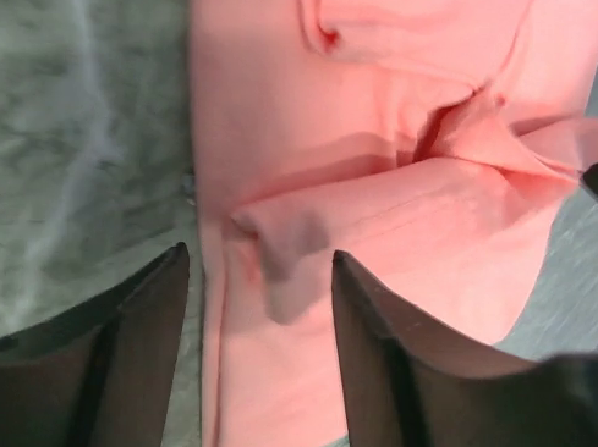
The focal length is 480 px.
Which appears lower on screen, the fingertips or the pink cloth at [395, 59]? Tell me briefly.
In the picture, the fingertips appear lower than the pink cloth at [395, 59].
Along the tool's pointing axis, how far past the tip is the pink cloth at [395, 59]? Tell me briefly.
Approximately 2.5 inches.
